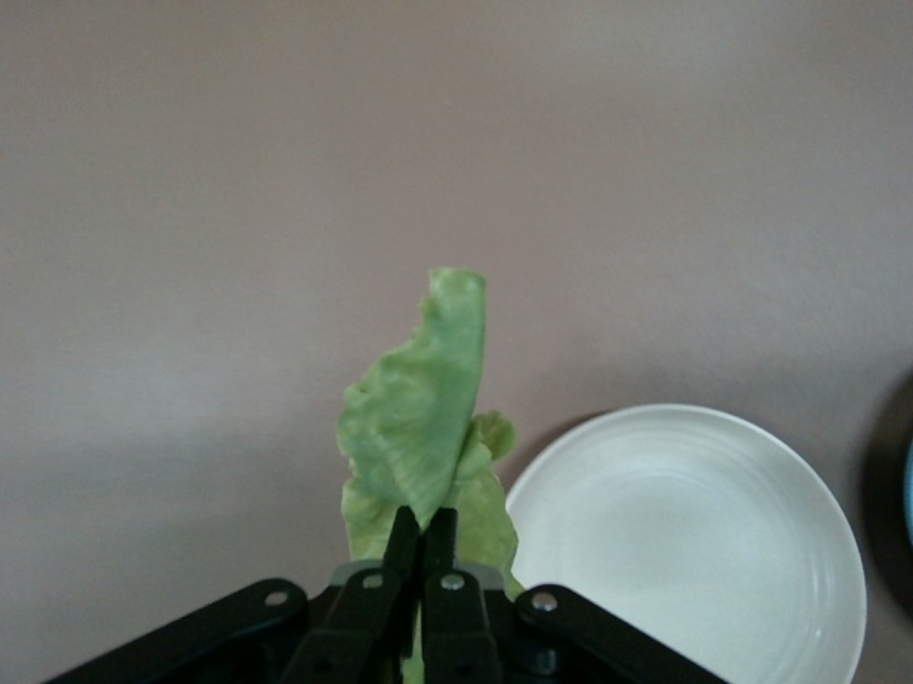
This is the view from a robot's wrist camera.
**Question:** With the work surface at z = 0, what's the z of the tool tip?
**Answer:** 16.0 cm.

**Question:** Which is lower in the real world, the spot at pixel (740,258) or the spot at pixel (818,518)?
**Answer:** The spot at pixel (740,258).

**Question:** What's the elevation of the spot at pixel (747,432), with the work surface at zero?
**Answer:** 2.5 cm.

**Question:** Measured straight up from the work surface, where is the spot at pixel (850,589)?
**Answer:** 2.5 cm.

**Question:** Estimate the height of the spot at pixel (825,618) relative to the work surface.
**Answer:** 1.8 cm.

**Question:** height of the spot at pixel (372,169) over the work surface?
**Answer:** 0.0 cm.

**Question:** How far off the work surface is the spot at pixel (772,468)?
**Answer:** 1.9 cm.

